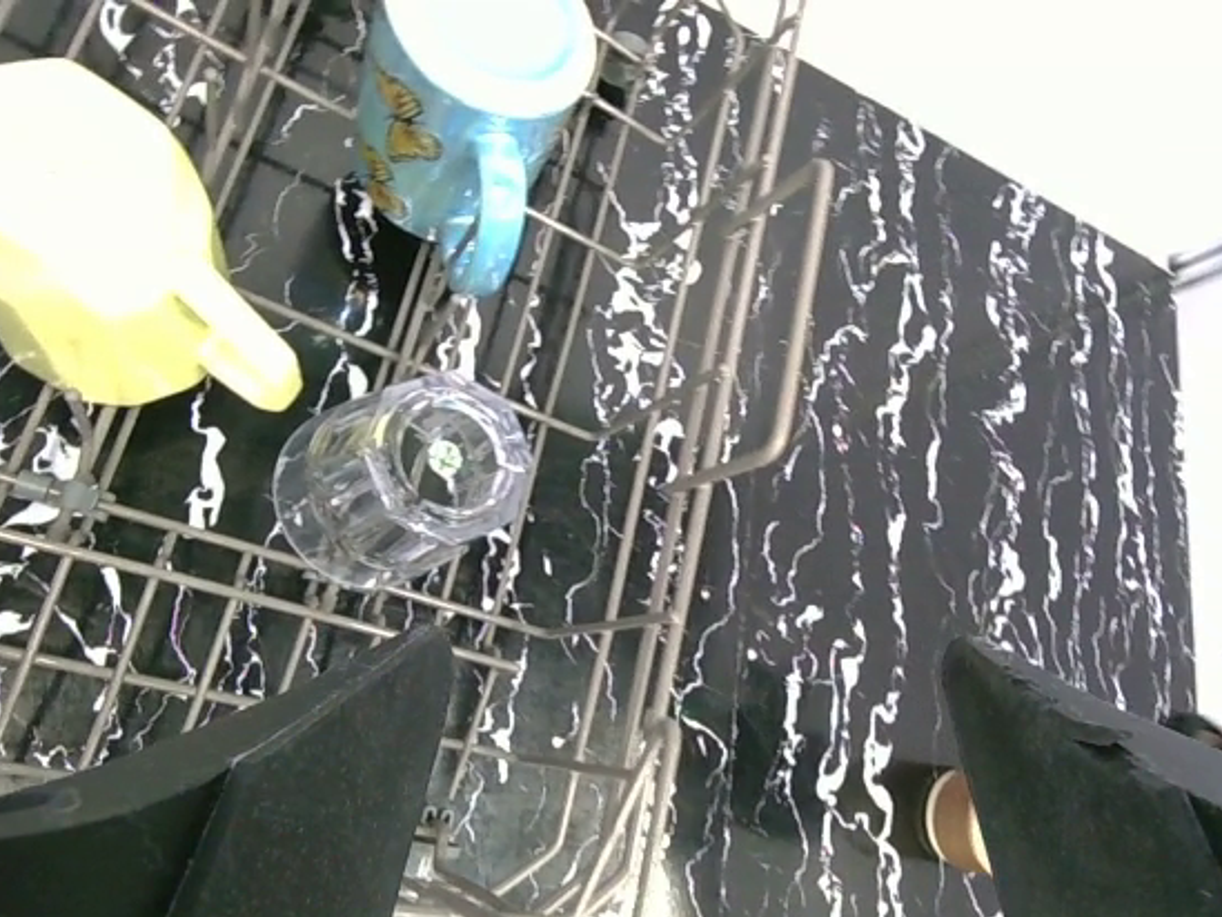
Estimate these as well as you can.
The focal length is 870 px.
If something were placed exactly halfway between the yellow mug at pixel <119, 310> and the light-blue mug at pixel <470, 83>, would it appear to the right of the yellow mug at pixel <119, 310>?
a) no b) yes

b

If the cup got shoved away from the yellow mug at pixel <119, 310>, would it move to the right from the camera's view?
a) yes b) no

a

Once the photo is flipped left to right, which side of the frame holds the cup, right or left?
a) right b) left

a

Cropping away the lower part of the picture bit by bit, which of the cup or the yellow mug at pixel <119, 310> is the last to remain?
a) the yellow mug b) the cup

a

